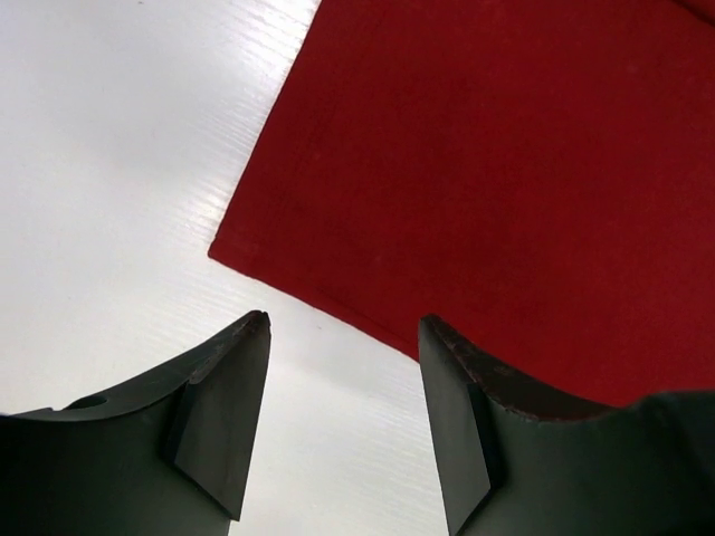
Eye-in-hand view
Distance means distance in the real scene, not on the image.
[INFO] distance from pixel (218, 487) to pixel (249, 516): 0.218 metres.
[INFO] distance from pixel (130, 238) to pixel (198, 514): 0.168 metres.
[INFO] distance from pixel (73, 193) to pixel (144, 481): 0.192 metres.
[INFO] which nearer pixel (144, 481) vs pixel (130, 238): Pixel (144, 481).
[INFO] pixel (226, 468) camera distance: 0.095 metres.
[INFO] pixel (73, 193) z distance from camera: 0.208 metres.
